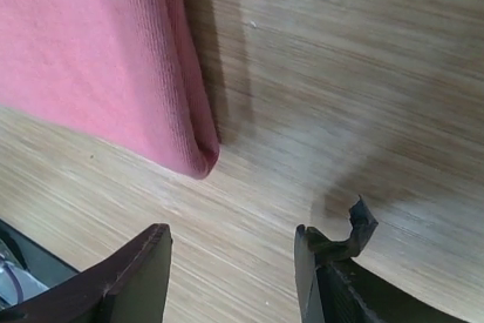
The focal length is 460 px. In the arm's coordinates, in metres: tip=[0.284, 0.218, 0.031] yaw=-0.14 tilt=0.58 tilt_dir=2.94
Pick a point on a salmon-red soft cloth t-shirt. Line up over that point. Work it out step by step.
Salmon-red soft cloth t-shirt: pixel (39, 6)
Spot straight below the gripper: (262, 196)
Offset right in the picture ≈ -0.064 m
Offset up in the picture ≈ 0.061 m
Picture right, in the arm's axes = (cos(yaw), sin(yaw)) = (cos(-0.14), sin(-0.14)) = (0.990, -0.140)
Picture up, in the arm's axes = (-sin(yaw), cos(yaw)) = (0.140, 0.990)
Move = offset right * picture right + offset up * picture up = -0.064 * (0.990, -0.140) + 0.061 * (0.140, 0.990) = (-0.055, 0.069) m
Target = tip + move = (0.284, 0.218) + (-0.055, 0.069) = (0.229, 0.287) m
Length of the move = sqrt((-0.055)^2 + 0.069^2) = 0.088 m
Lined up already (within 0.02 m)? 0.088 >= 0.02, so no
